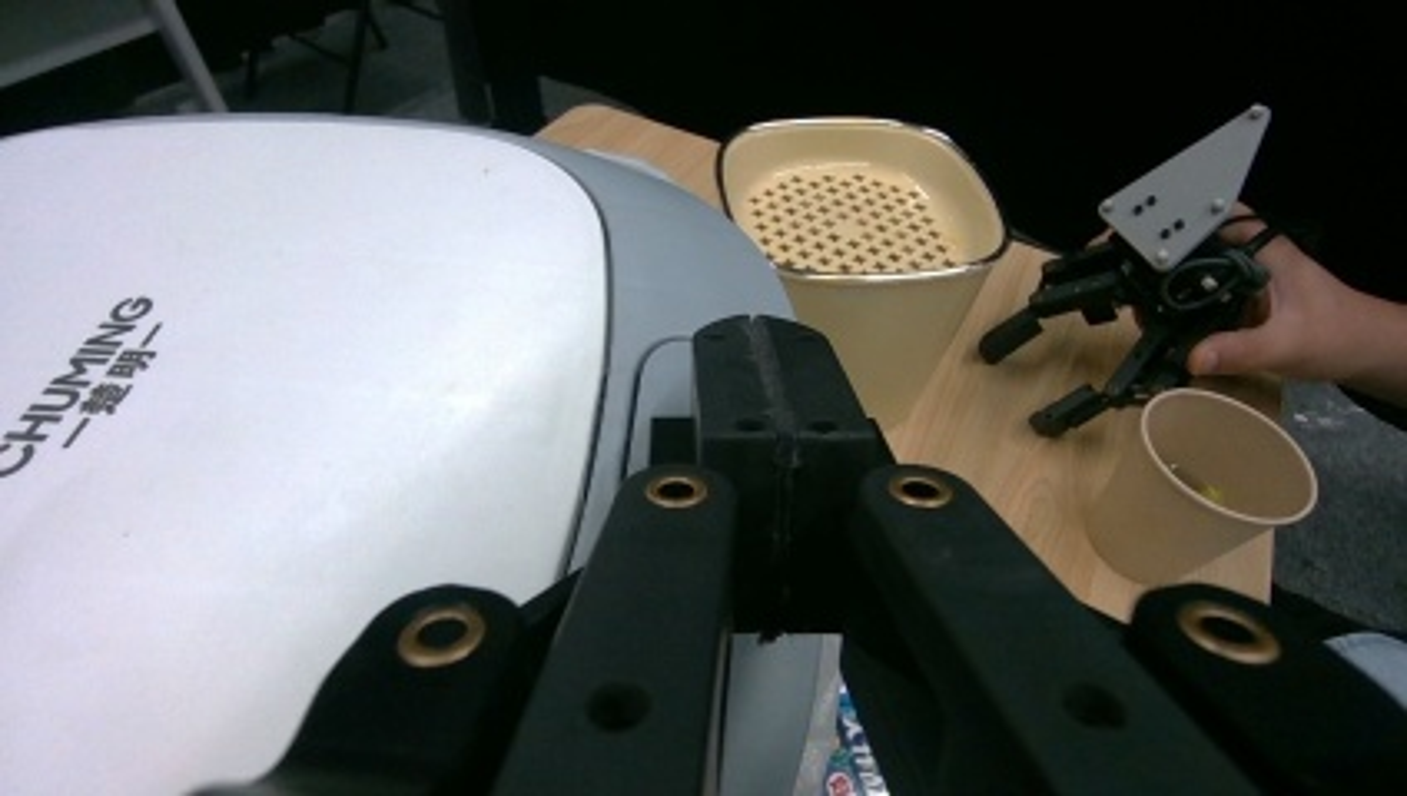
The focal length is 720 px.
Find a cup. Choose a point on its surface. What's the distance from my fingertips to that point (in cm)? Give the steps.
Where the fingertips would meet: pixel (768, 411), depth ≈ 11.2 cm
Cup: pixel (1179, 512), depth ≈ 33.0 cm
Forward = object depth − fingertip depth = 33.0 − 11.2 = 21.8 cm
Right of the fingertips ≈ 21.0 cm
Down from the fingertips ≈ 5.1 cm
Distance = √(forward² + right² + down²) = √(21.8² + 21.0² + 5.1²) = 30.7 cm
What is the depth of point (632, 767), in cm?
4.6
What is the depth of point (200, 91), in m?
1.79
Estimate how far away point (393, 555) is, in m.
0.10
